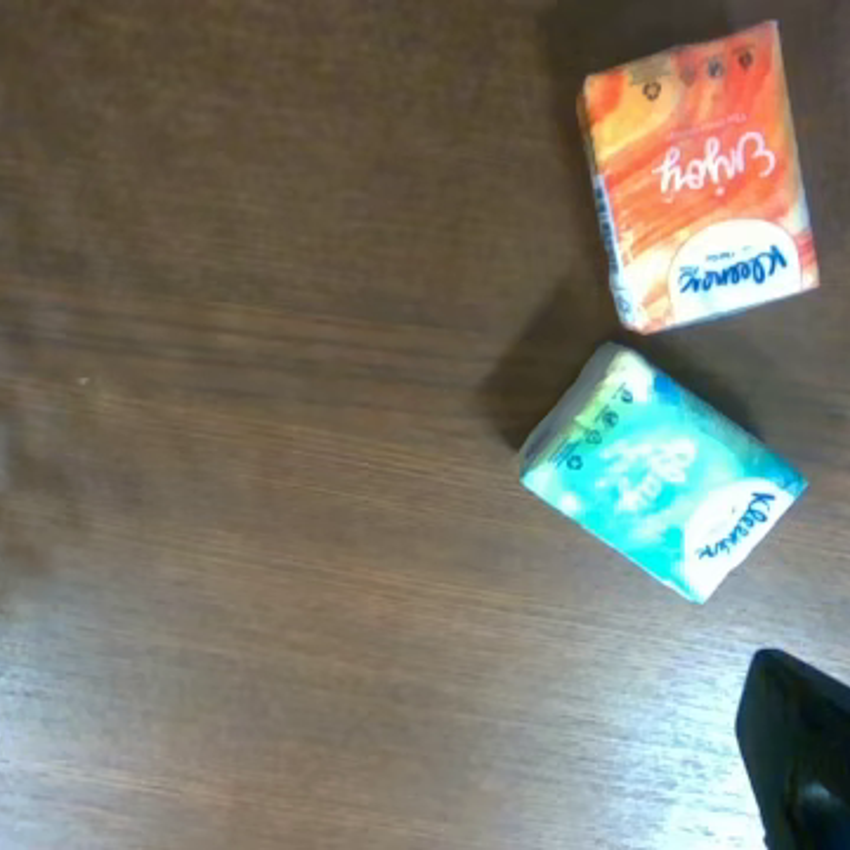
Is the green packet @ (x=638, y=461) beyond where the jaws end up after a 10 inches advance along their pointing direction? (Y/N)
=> N
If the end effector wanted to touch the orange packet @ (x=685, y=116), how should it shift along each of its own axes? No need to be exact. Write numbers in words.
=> right by three inches; up by two inches; forward by six inches
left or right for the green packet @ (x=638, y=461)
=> right
